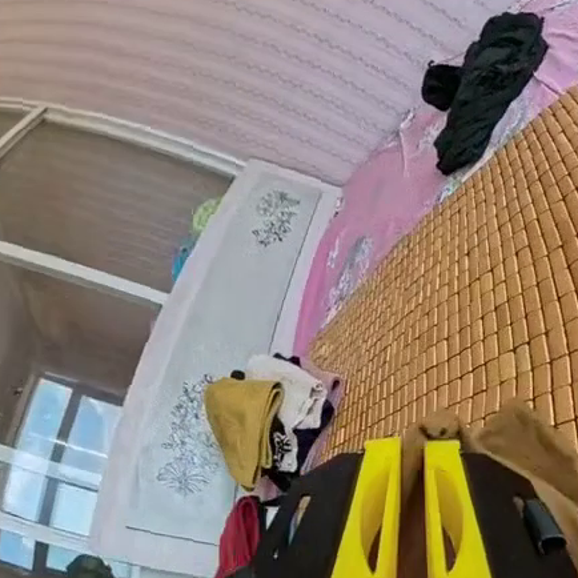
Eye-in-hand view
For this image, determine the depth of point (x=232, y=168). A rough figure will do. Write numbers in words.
One hundred ninety-one centimetres

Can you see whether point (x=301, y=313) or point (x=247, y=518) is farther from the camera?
Point (x=301, y=313)

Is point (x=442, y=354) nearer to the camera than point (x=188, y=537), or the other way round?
Point (x=442, y=354)

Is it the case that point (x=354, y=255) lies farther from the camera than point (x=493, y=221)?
Yes

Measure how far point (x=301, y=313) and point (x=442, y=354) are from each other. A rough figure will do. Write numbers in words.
Ninety-one centimetres

